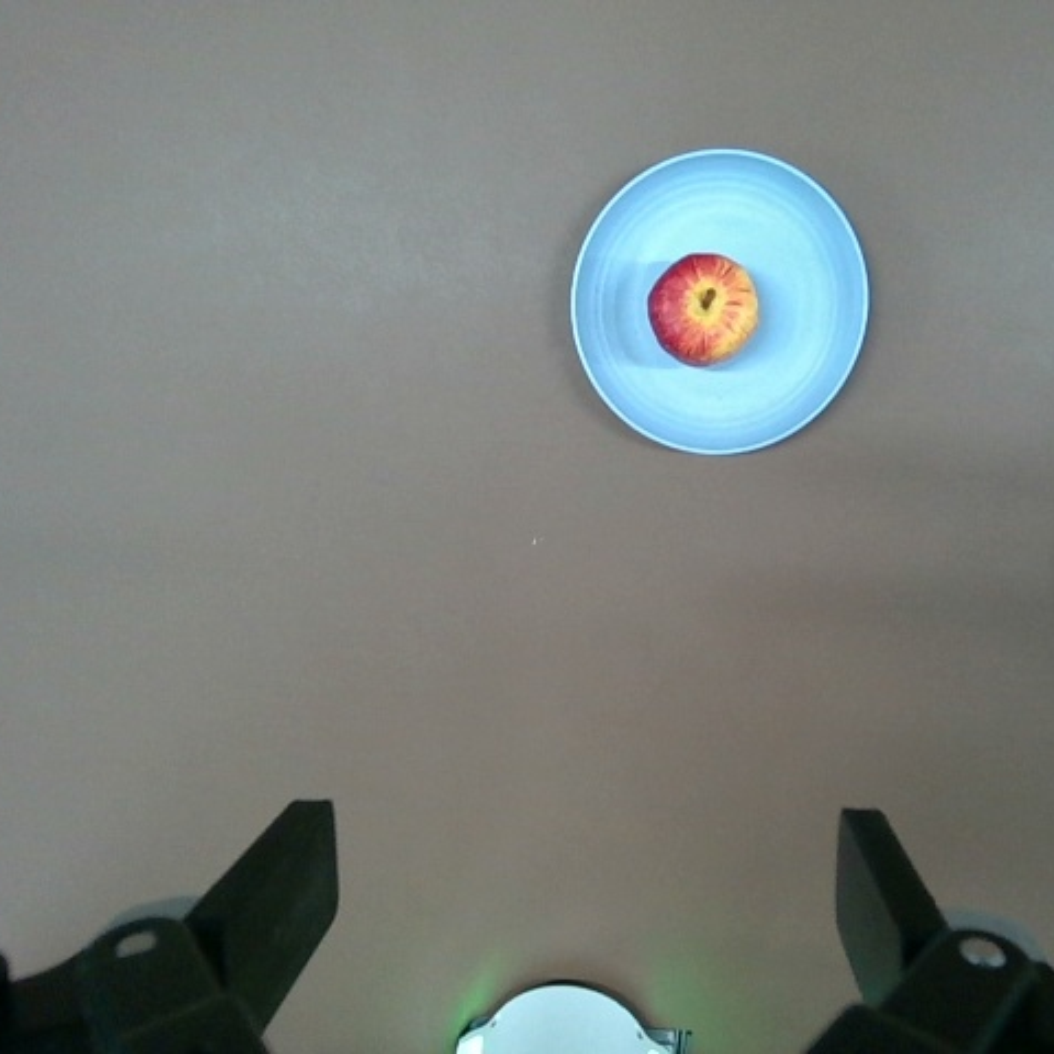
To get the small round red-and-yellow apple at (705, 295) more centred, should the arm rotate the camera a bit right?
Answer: yes
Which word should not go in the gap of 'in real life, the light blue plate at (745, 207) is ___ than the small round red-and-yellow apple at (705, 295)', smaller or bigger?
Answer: smaller
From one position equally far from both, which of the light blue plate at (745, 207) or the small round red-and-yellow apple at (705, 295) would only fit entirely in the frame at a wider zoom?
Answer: the light blue plate
